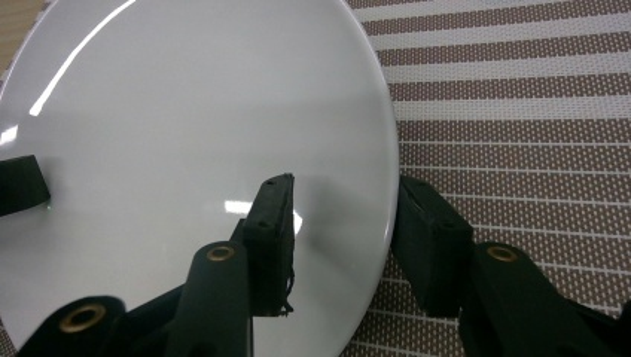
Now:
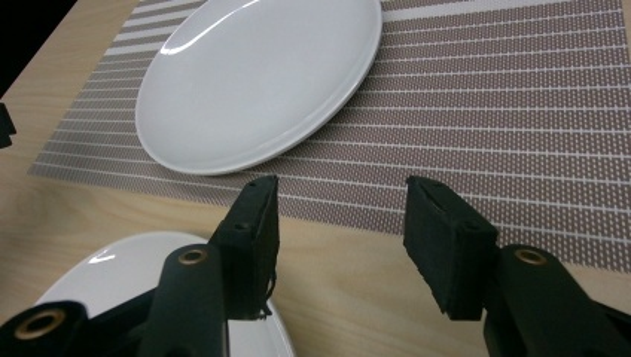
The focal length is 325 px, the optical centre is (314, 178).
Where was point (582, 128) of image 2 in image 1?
out of view
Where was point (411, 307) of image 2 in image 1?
out of view
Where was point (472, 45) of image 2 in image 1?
[537, 178]
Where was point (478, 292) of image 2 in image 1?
on the gripper
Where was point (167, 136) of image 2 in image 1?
hidden
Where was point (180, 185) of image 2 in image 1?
out of view
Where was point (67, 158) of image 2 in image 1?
out of view
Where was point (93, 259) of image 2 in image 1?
out of view
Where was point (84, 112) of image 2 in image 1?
out of view
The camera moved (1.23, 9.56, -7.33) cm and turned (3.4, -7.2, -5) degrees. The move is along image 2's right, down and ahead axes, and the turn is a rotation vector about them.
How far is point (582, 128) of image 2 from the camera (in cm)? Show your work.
Match in image 1: out of view, so can't triangulate
Depth ~ 15.0 cm
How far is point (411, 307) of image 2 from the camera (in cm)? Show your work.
Match in image 1: out of view, so can't triangulate
Depth ~ 14.3 cm
